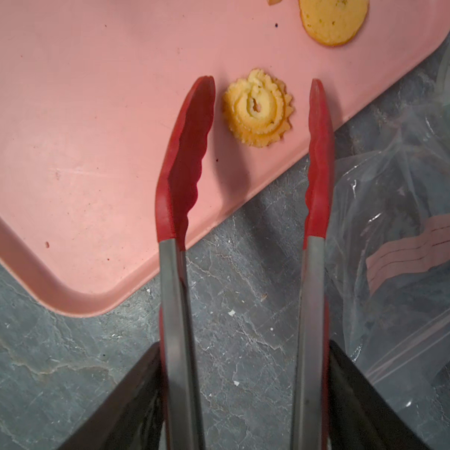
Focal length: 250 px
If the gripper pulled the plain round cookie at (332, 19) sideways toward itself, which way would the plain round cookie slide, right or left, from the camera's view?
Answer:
left
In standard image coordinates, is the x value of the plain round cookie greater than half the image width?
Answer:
yes
